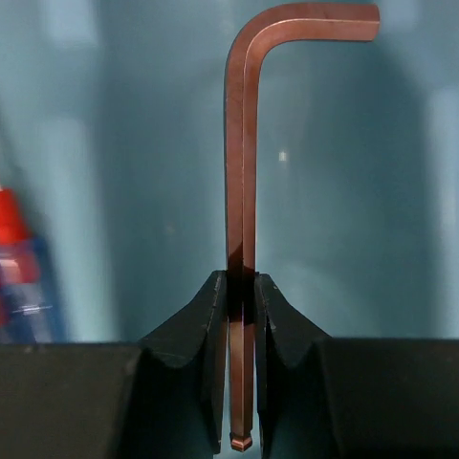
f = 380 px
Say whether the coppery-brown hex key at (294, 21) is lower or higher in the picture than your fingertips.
Higher
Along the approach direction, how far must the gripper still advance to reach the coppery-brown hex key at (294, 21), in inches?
~1.8 in
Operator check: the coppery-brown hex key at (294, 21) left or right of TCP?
Right
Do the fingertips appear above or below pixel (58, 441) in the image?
Above
